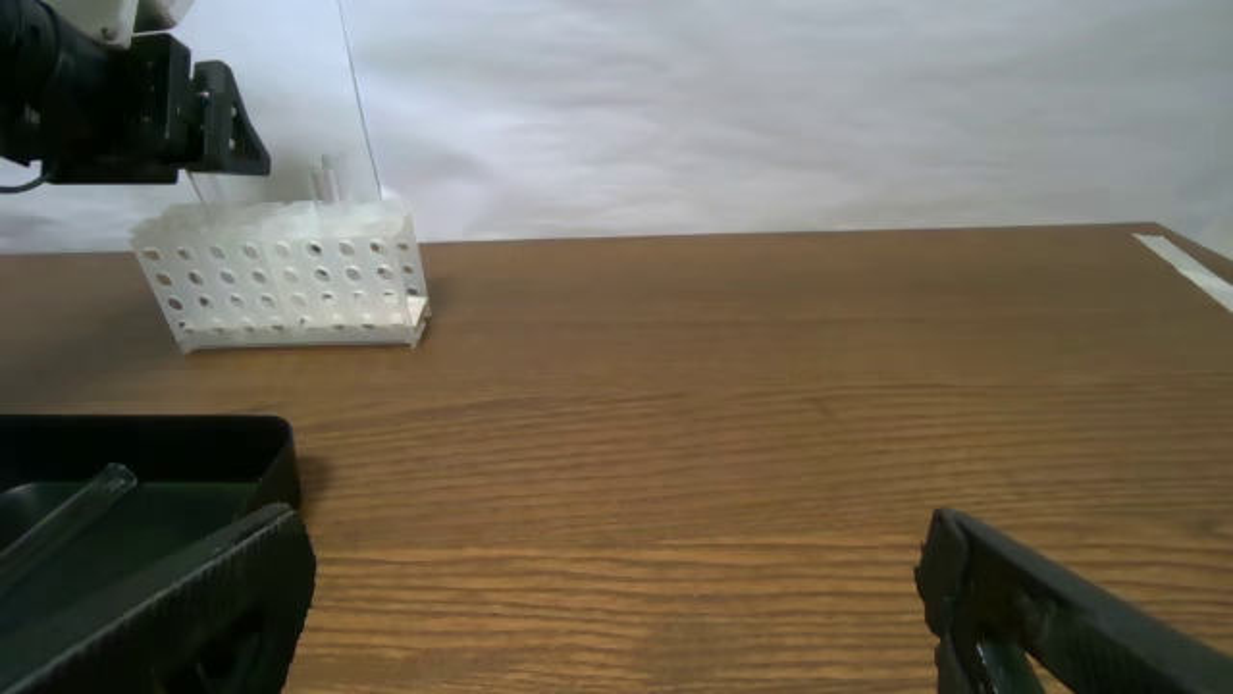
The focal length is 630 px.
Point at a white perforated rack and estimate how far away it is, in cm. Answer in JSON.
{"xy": [272, 276], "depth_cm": 43.6}
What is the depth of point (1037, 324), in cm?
46.9
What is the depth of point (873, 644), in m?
0.259
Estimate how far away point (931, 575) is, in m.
0.091
